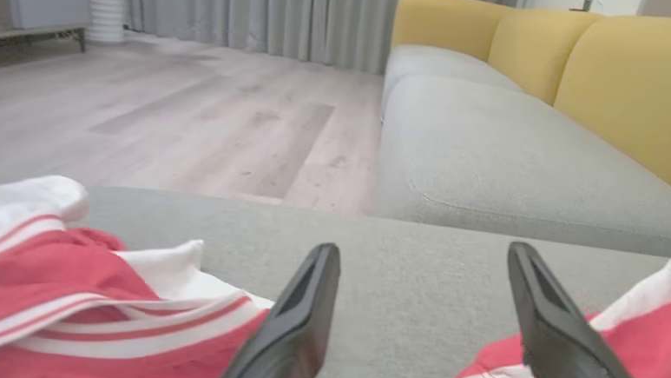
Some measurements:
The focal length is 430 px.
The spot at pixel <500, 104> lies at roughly 44.5 in from the camera.
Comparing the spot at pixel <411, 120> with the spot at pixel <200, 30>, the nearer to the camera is the spot at pixel <411, 120>.
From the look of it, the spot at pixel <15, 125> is 63.4 in from the camera.
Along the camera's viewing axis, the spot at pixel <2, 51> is 100.4 in out.
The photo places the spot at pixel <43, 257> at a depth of 8.7 in.
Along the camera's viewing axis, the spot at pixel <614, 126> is 41.5 in out.
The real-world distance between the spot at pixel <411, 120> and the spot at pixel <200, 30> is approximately 125.8 in.
